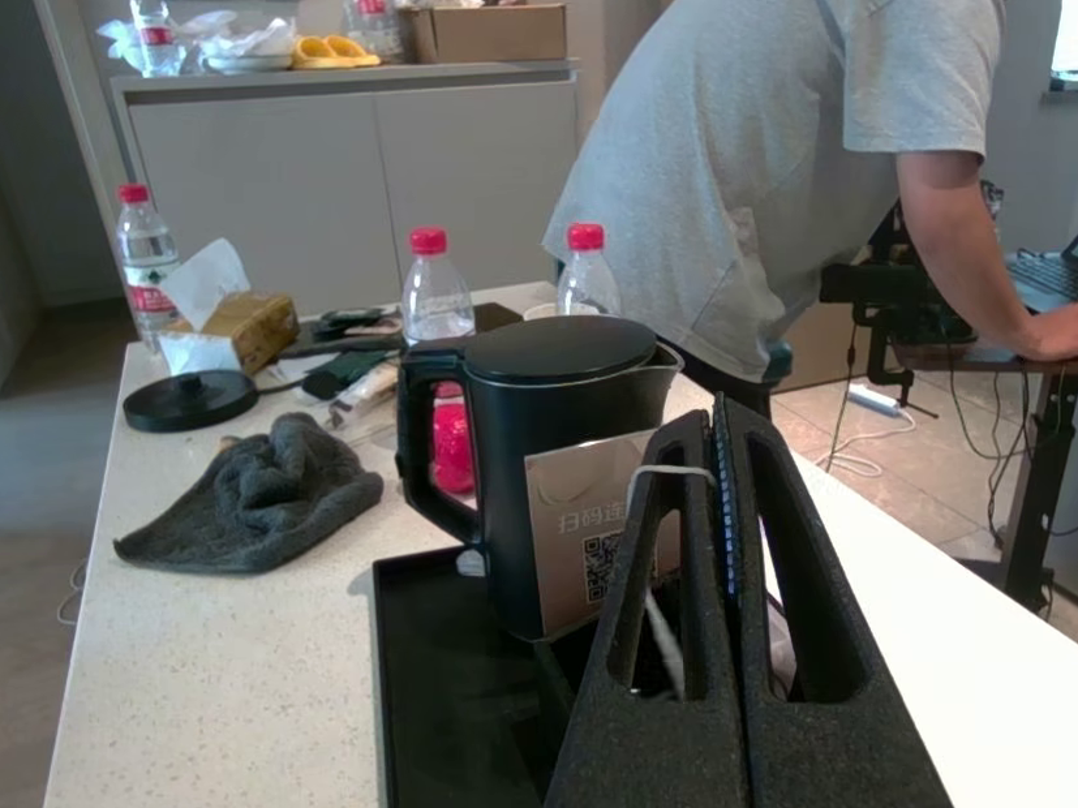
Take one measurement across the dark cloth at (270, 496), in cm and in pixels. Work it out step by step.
Physical span ≈ 20.5 cm
Opposite edges: (162, 569), (347, 446)
Span in pixels = √((347 − 162)² + (569 − 446)²) = 222 px
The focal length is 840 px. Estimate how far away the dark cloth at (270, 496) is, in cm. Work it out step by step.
Depth = focal length × physical span ÷ span in pixels = 840 × 20.5 ÷ 222 = 77.6 cm
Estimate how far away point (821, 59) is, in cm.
98.8
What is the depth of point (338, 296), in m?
2.18
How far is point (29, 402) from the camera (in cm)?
334.7
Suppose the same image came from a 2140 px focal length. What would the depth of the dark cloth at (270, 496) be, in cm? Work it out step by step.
Depth = focal length × physical span ÷ span in pixels = 2140 × 20.5 ÷ 222 = 197.6 cm
